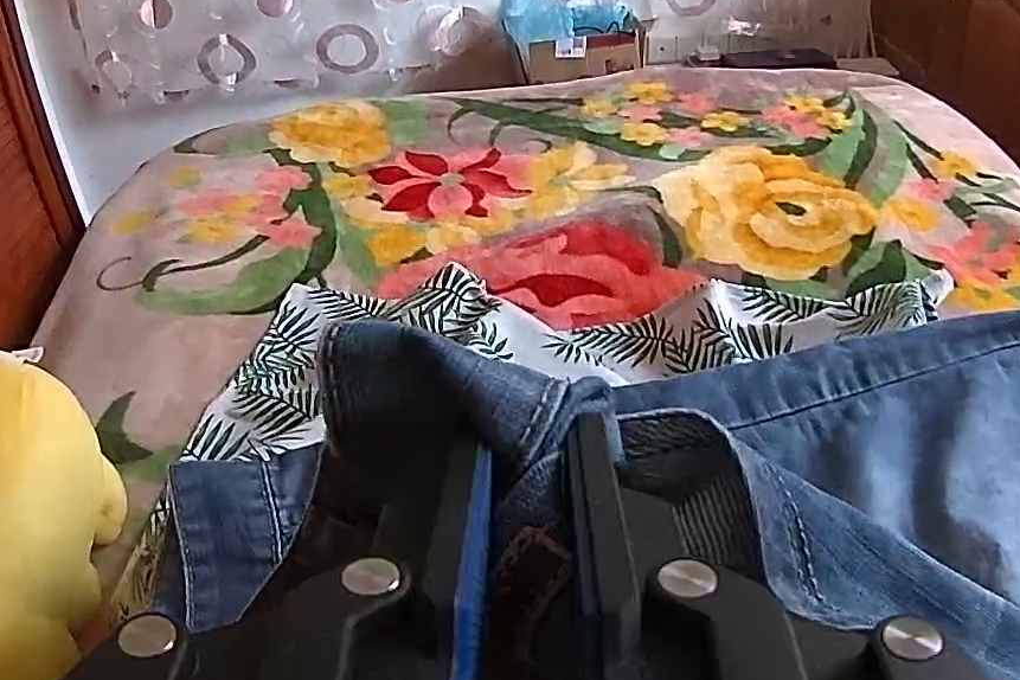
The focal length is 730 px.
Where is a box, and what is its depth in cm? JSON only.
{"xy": [597, 55], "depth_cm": 172.9}
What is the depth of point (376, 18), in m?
1.794
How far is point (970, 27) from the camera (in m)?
1.578
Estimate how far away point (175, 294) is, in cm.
73.7
